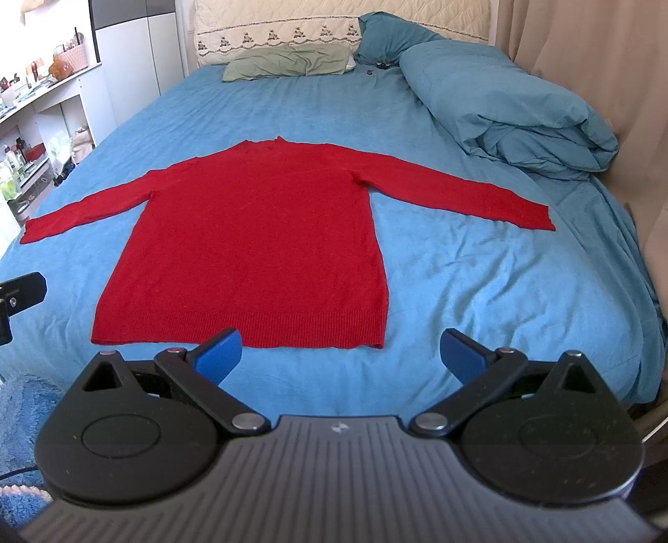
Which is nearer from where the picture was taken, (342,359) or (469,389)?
(469,389)

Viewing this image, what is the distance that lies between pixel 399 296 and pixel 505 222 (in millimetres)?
304

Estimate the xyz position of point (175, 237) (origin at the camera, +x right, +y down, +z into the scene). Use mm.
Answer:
(-262, -39, 450)

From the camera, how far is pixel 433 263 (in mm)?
460

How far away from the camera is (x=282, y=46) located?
1.347 meters

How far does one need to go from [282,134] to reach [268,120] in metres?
0.141

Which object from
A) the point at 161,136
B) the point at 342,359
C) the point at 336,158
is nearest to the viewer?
the point at 342,359

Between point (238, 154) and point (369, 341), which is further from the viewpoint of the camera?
point (238, 154)

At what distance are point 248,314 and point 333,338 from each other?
0.110m

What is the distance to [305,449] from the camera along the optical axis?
0.051 metres

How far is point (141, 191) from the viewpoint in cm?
55.8

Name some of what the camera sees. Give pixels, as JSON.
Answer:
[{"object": "curtain", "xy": [584, 63]}]

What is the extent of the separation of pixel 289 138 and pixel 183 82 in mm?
1043

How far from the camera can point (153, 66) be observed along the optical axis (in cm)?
123.2

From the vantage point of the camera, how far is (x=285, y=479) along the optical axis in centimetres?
4.3

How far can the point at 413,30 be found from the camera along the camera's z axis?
4.262 feet

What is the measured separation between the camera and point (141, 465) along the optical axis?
0.039 m

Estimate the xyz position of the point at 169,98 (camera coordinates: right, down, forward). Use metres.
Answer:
(-0.756, -0.731, 1.097)
